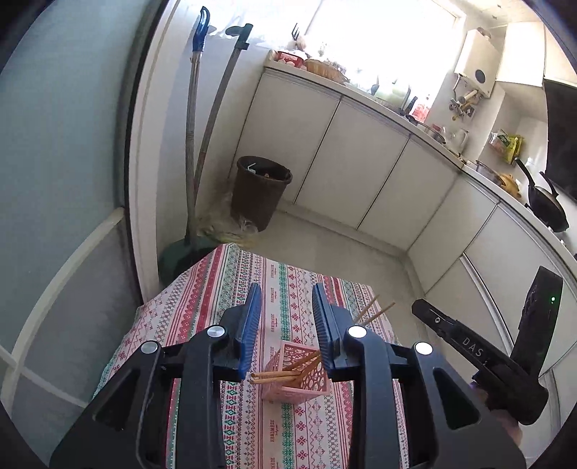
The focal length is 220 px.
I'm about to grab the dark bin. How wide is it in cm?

21.6 centimetres

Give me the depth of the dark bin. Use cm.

92.9 centimetres

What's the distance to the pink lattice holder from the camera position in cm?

27.5 centimetres

